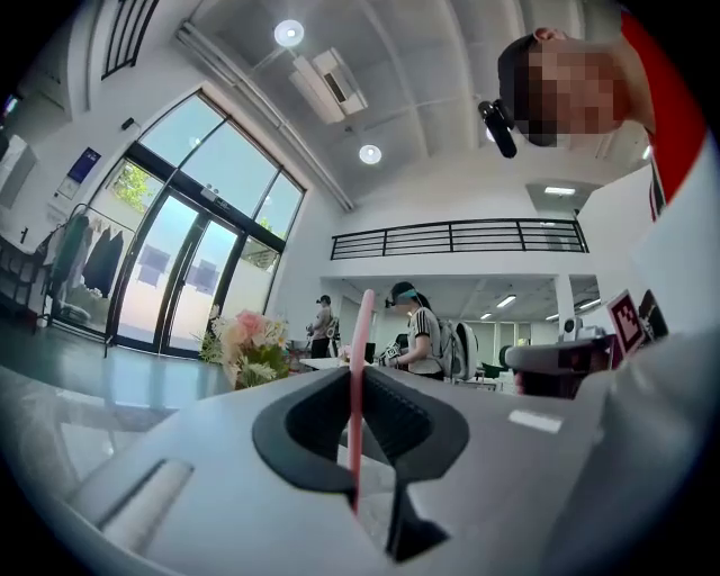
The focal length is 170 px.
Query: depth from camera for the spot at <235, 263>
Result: 269.1 cm.
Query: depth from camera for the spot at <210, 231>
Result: 226.9 cm.
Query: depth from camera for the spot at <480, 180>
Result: 345.9 cm.
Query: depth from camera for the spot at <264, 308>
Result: 336.7 cm.
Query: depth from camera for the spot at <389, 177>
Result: 475.4 cm.
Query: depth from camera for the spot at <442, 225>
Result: 355.5 cm.
